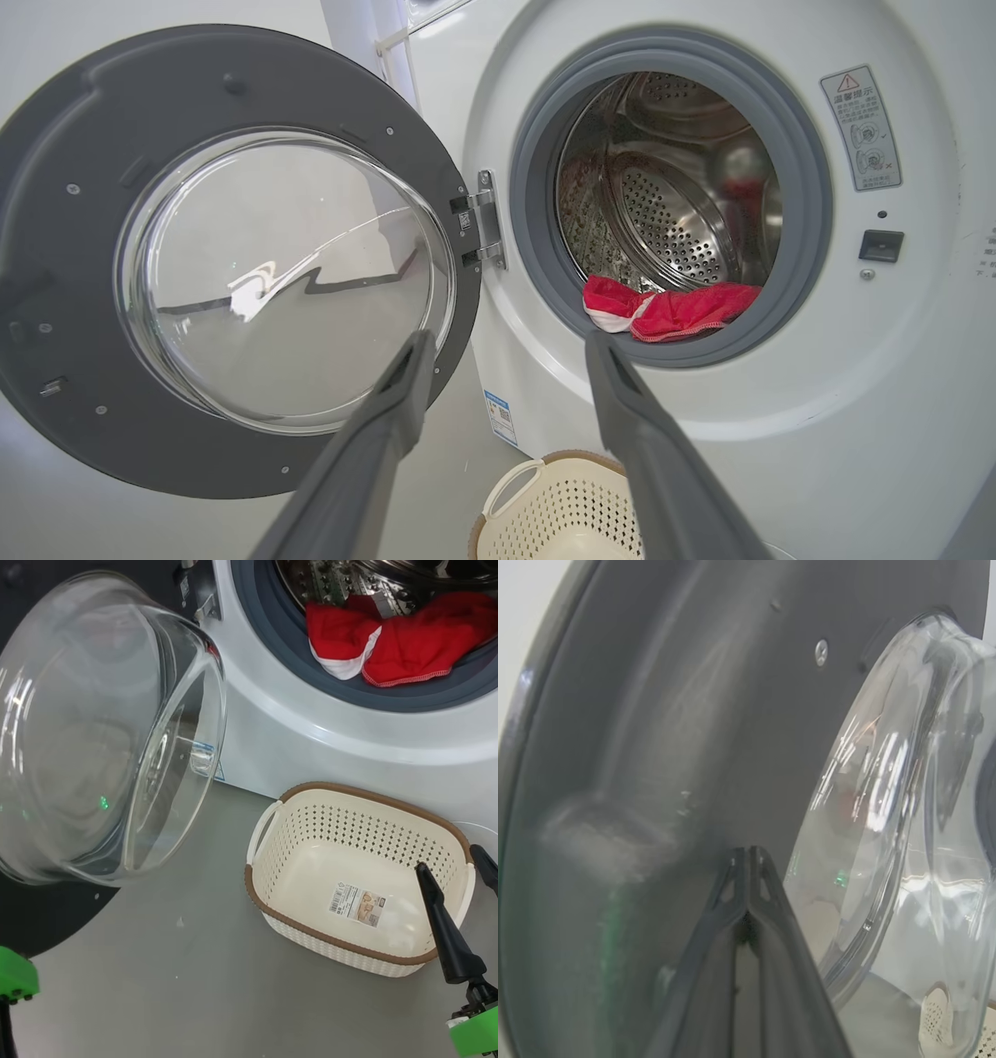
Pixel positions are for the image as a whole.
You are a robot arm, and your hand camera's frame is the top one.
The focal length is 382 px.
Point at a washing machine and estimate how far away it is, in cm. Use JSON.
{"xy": [779, 434], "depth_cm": 33.2}
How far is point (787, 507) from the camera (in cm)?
34.9
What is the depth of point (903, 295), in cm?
24.9
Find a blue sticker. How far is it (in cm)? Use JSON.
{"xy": [499, 415], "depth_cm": 69.3}
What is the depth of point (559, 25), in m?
0.355
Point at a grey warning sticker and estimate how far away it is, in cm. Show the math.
Pixel: (862, 129)
Endpoints: (844, 70), (884, 189)
Apparent span = √((884 - 844)² + (189 - 70)²) = 126 px
Physical span ≈ 8.2 cm
Depth = focal length · physical span / apparent span = 382 · 8.2 / 126 = 24.9 cm
